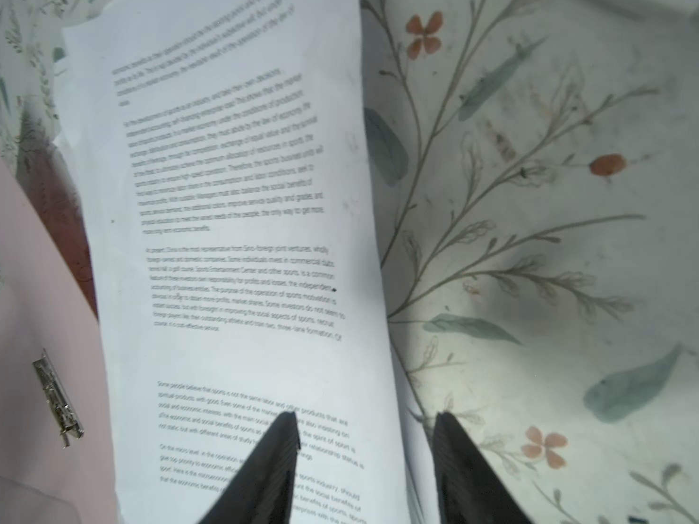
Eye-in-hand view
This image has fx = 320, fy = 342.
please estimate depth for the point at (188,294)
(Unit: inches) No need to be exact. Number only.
8
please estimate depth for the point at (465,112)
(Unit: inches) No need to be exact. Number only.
4
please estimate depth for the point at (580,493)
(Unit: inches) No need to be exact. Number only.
4
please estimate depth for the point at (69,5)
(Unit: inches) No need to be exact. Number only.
8
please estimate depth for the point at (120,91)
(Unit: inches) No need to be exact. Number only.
8
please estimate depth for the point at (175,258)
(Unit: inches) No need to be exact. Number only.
8
